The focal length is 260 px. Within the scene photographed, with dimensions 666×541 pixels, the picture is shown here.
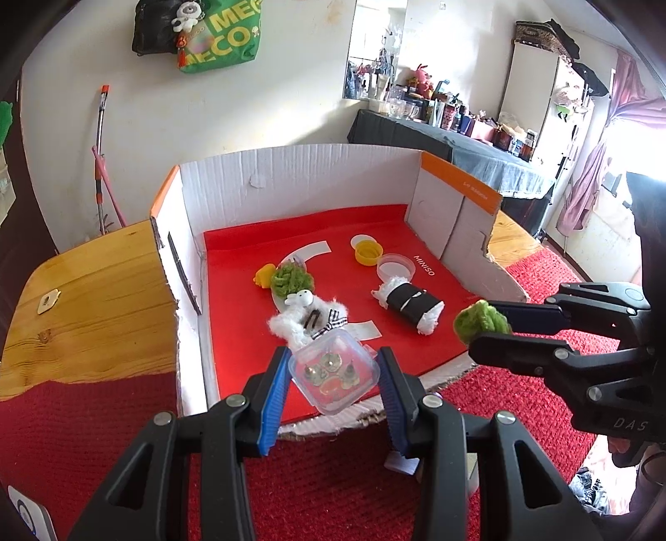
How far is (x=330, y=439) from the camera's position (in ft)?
0.487

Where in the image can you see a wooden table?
(92, 300)

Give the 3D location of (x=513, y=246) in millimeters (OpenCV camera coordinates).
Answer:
(315, -73, 364)

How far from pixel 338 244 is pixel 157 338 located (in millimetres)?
217

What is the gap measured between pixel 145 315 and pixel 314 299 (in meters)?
0.172

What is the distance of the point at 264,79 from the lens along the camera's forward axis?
2.738ft

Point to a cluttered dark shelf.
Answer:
(458,142)

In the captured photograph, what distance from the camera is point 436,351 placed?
19.5 centimetres

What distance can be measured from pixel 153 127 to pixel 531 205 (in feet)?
7.048

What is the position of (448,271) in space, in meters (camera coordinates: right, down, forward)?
(0.131, -0.019, 0.273)

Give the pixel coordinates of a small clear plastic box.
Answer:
[334, 373]

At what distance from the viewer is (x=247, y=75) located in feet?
2.594

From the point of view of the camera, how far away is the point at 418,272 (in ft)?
0.886

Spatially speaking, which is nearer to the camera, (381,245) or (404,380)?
(404,380)

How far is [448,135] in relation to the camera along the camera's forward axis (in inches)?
35.72

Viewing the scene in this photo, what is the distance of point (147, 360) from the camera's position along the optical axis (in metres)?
0.171

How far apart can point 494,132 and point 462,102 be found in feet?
0.896

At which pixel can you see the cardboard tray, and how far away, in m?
(291,171), 0.243 m

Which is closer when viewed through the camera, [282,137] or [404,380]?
[404,380]

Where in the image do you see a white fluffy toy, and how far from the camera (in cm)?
(306,318), 19.8 cm

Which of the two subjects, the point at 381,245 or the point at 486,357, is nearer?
the point at 486,357

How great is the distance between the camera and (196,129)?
0.879 meters

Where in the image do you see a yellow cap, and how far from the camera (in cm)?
(369,252), 27.7 cm
